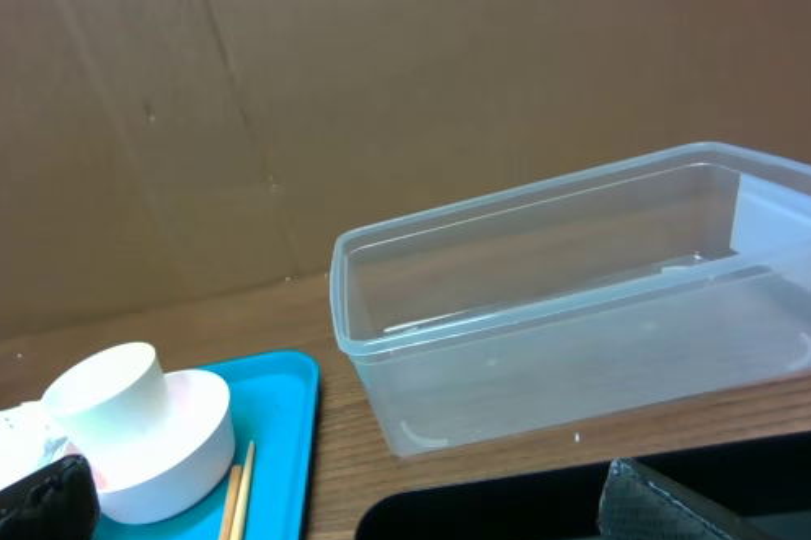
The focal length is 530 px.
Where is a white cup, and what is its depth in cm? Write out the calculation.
Location: (106, 400)
Endpoints: (75, 443), (159, 364)
Span in the image = √((159 − 75)² + (443 − 364)²) = 115 px
True span ≈ 7.1 cm
Distance from the camera = focal length × true span ÷ span in the image = 530 × 7.1 ÷ 115 = 32.7 cm
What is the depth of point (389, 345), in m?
0.290
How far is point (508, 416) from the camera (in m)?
0.327
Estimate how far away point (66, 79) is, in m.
0.564
